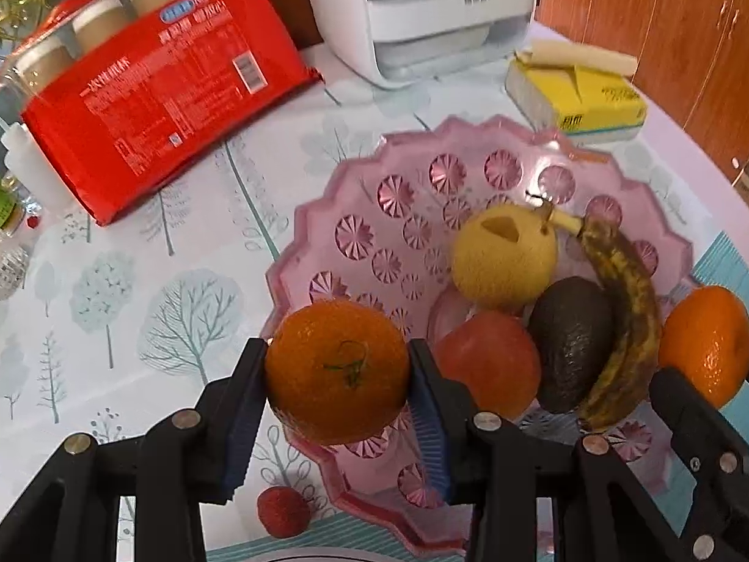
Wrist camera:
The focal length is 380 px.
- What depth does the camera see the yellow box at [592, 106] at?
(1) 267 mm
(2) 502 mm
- (1) 267 mm
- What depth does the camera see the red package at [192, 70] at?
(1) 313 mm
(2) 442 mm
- (1) 313 mm
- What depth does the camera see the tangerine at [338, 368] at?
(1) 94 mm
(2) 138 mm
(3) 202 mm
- (1) 94 mm
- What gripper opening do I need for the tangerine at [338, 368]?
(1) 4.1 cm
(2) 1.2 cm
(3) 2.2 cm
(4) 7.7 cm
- (1) 4.1 cm
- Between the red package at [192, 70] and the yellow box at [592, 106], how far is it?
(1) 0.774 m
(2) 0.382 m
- (2) 0.382 m
